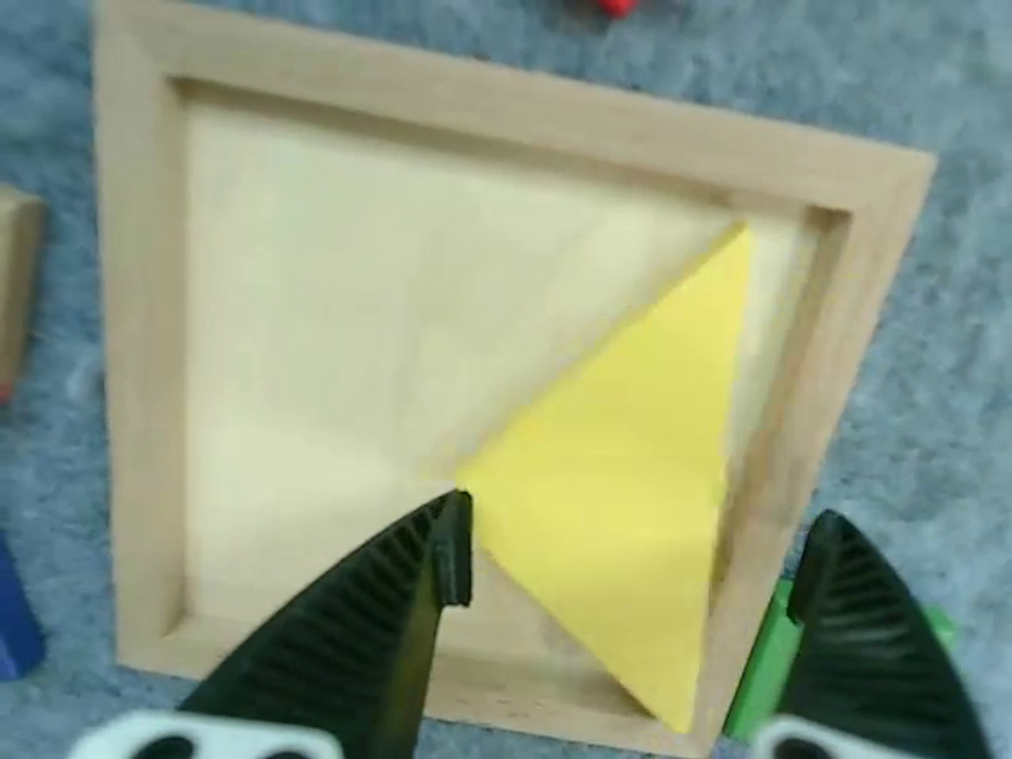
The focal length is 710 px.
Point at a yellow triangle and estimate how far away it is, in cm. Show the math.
Location: (598, 489)
Edge pixels: (486, 447), (724, 480)
Size in the image = sqrt((724 - 486)**2 + (480 - 447)**2) = 240 px
True size ~ 4.1 cm
Depth = focal length * true size / size in the image = 710 * 4.1 / 240 = 12.1 cm
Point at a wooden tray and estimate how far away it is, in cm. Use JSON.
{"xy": [364, 236], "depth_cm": 11.6}
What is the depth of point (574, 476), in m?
0.122
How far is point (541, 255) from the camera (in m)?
0.116
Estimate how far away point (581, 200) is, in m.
0.112
